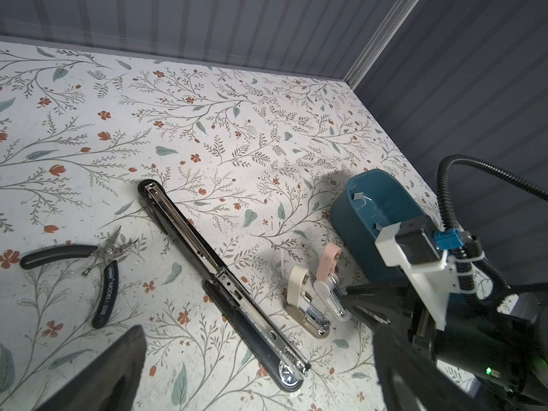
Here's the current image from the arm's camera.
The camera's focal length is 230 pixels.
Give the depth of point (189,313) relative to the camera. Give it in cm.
The depth is 25.2 centimeters.

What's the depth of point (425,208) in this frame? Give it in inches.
Close to 23.4 inches.

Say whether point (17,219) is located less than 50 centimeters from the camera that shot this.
yes

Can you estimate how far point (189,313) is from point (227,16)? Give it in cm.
54.4 centimeters

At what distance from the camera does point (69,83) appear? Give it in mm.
Approximately 328 millimeters.

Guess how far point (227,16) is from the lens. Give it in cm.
Looks like 48.8 centimeters.

